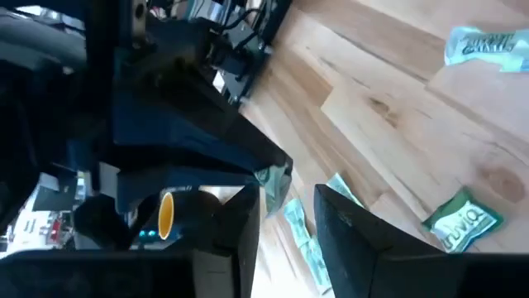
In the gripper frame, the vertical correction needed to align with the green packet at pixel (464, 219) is 6 centimeters down.
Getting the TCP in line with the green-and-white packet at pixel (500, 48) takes 17 centimeters right and 6 centimeters up.
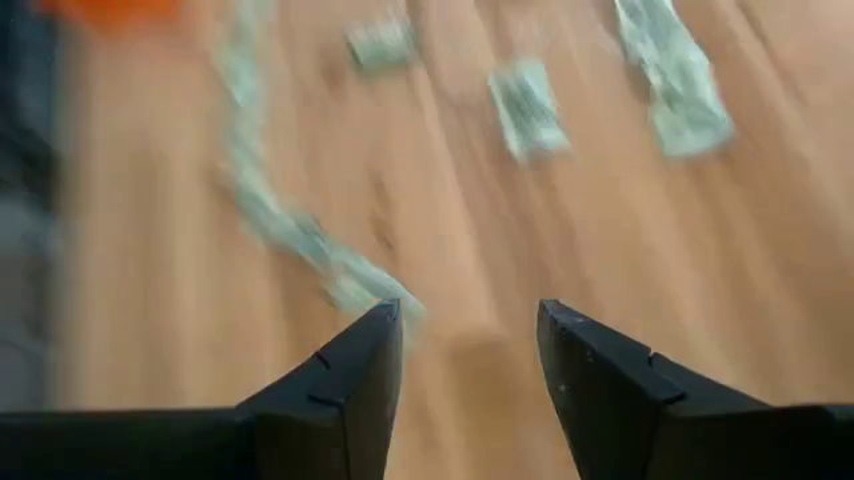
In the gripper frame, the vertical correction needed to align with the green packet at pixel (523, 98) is 5 centimeters up.
